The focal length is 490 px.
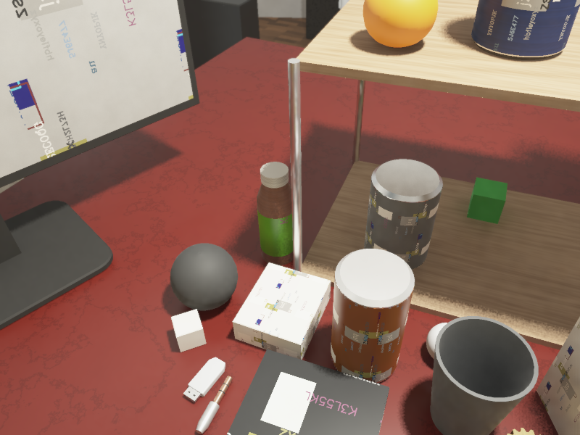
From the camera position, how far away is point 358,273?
0.406m

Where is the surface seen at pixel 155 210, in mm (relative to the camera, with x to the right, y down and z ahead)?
(-184, -9, 665)

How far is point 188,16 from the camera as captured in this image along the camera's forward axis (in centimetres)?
199.5

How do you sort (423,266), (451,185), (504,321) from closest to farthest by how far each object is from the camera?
(504,321), (423,266), (451,185)

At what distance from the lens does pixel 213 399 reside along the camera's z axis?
455 mm

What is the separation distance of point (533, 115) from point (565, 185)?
0.648 ft

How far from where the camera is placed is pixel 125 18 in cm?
53.8

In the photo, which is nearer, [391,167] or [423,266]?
[391,167]

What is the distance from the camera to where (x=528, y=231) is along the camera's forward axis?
23.79 inches

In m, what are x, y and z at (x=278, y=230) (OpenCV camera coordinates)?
(-0.013, 0.014, 0.544)

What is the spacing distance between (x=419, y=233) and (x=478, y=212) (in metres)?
0.142

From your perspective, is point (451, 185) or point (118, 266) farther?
point (451, 185)

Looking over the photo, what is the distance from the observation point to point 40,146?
53.9 centimetres

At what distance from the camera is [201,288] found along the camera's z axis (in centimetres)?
48.8

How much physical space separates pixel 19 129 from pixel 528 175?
0.661 metres

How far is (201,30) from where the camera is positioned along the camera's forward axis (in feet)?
6.570

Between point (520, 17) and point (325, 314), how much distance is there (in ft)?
1.083

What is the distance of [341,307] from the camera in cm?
40.7

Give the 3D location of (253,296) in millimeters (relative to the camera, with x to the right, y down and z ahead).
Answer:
(-38, 83, 508)

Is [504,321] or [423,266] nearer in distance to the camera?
[504,321]

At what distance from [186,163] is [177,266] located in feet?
0.938

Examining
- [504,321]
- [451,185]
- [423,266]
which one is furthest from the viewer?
[451,185]

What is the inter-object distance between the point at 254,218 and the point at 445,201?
0.842 ft
